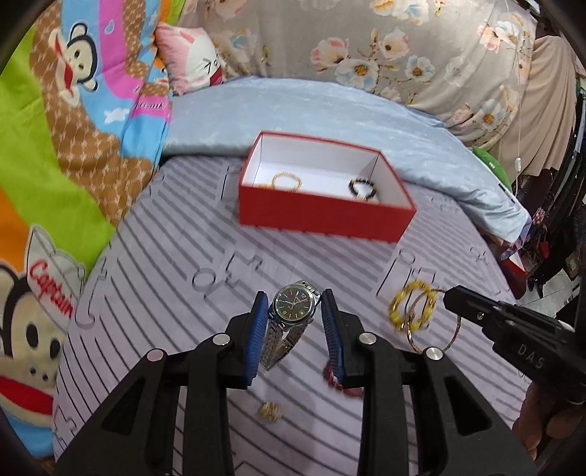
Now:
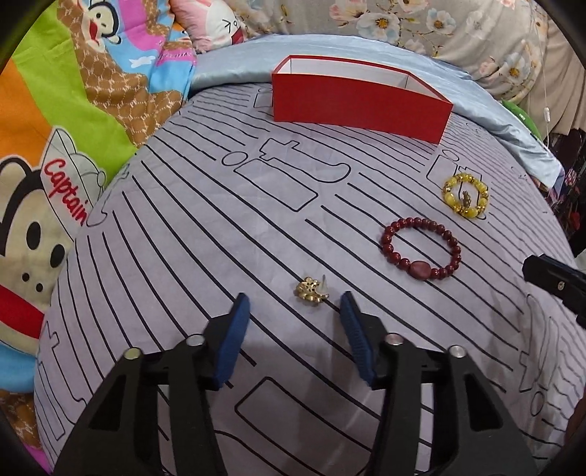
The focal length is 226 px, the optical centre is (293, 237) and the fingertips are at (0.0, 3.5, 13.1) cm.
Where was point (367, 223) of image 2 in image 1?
[316, 356]
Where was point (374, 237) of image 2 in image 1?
[320, 366]
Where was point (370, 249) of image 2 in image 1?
[315, 377]
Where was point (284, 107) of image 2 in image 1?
[249, 211]
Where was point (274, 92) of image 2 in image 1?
[240, 198]
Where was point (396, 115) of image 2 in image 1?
[358, 224]
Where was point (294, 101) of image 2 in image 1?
[259, 211]
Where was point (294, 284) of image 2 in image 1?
[257, 405]
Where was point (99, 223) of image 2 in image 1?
[89, 326]
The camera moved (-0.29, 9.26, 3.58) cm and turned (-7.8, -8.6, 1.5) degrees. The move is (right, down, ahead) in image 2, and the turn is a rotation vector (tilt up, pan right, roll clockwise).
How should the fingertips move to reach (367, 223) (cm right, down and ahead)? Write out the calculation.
Match in image 1: (316, 356)
Lens distortion: too large to triangulate
Depth ≈ 16.2 cm
Right of the camera ≈ 5.6 cm
Down from the camera ≈ -1.1 cm
Offset = (right, down, depth) - fingertips = (5.6, -1.1, 16.2) - (0.0, 3.5, 13.1) = (5.6, -4.6, 3.1) cm
Would the fingertips close on that exact spot? no
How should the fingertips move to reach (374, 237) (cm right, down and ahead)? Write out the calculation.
Match in image 1: (320, 366)
Lens distortion: too large to triangulate
Depth ≈ 15.5 cm
Right of the camera ≈ 5.9 cm
Down from the camera ≈ 0.0 cm
Offset = (right, down, depth) - fingertips = (5.9, 0.0, 15.5) - (0.0, 3.5, 13.1) = (5.9, -3.5, 2.4) cm
Would the fingertips close on that exact spot? no
